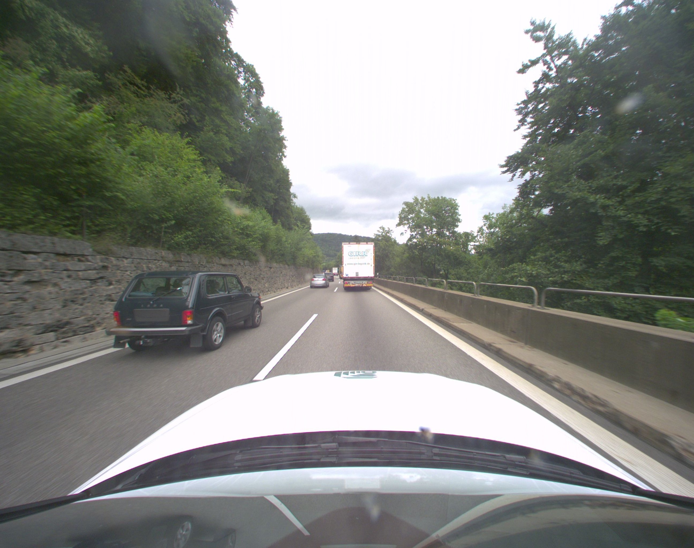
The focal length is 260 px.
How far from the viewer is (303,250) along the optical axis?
35.2 metres

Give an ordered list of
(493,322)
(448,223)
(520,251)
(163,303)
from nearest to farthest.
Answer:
(163,303) < (493,322) < (520,251) < (448,223)

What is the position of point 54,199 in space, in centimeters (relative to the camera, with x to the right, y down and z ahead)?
(-678, -164, 592)

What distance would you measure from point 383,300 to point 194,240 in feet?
30.9

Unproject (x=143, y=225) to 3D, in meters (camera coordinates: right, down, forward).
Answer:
(-6.84, -1.51, 8.54)

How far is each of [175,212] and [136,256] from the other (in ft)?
7.92

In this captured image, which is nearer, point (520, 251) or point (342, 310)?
point (342, 310)

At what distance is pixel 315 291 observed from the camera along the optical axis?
70.8 ft

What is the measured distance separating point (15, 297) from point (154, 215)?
4.51 meters

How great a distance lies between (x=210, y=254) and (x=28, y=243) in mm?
6760

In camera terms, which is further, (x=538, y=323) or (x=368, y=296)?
(x=368, y=296)

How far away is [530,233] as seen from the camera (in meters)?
13.9

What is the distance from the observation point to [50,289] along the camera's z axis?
541 centimetres

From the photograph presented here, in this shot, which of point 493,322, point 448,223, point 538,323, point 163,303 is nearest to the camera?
point 163,303

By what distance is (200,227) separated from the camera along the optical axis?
1140 cm

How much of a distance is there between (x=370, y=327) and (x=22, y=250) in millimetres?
7567

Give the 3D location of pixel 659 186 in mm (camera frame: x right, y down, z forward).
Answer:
(9575, -2642, 8071)

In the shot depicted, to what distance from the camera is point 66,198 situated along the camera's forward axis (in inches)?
264

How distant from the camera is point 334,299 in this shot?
1513cm

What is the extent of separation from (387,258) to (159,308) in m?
52.8

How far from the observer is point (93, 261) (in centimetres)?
642

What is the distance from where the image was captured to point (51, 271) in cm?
547

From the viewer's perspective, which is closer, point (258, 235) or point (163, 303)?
point (163, 303)
